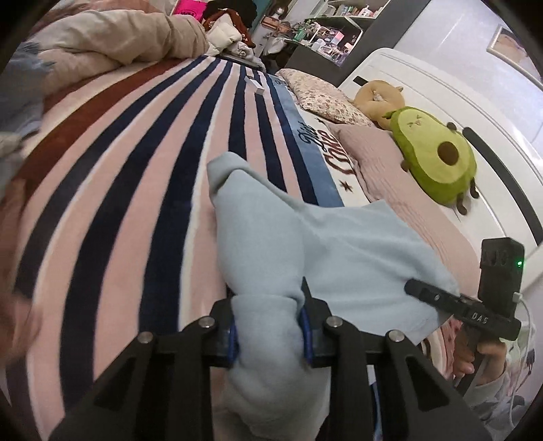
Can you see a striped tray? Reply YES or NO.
NO.
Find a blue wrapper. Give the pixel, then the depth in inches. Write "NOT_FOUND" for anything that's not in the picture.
NOT_FOUND
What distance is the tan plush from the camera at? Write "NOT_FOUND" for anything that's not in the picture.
Around 30.0 inches.
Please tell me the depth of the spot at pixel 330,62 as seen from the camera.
Approximately 39.5 inches.
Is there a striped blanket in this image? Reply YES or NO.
YES.
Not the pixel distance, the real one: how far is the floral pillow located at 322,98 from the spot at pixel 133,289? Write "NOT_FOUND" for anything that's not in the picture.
About 33.9 inches, straight-line.
